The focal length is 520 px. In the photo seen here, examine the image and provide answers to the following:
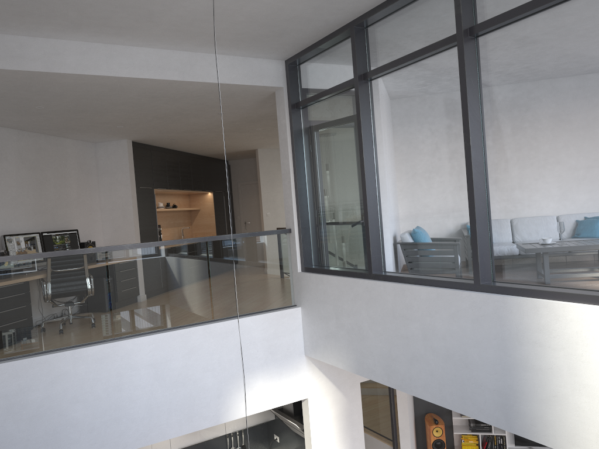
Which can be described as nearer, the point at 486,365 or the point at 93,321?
the point at 486,365

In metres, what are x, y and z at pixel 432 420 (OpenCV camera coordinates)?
(2.19, 3.23, 8.54)

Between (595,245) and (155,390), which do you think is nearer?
(595,245)

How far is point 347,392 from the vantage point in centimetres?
622

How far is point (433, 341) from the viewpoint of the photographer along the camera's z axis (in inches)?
163

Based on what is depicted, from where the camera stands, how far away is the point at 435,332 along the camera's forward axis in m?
4.12

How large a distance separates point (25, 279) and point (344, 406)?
3.77 m

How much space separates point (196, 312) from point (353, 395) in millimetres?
2251

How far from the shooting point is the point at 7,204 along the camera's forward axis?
680 cm

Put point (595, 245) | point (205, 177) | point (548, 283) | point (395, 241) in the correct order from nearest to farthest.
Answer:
point (595, 245) < point (548, 283) < point (395, 241) < point (205, 177)

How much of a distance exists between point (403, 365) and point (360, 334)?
2.02ft

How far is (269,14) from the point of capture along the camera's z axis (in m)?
4.47

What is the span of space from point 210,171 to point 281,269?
20.9 ft

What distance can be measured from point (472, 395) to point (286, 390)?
2.48 metres

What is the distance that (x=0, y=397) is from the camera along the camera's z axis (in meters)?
4.38

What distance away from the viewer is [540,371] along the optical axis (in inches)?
132

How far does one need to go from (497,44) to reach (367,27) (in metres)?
1.51

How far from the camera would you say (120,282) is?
4997 millimetres

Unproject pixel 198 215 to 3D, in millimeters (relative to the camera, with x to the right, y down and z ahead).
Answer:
(-2321, -209, 11931)

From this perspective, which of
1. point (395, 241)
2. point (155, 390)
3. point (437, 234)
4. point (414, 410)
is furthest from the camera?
point (414, 410)

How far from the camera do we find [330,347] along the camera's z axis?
545 centimetres

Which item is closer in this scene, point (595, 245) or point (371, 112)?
point (595, 245)

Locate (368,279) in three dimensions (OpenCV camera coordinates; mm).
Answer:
(650, 513, 4868)
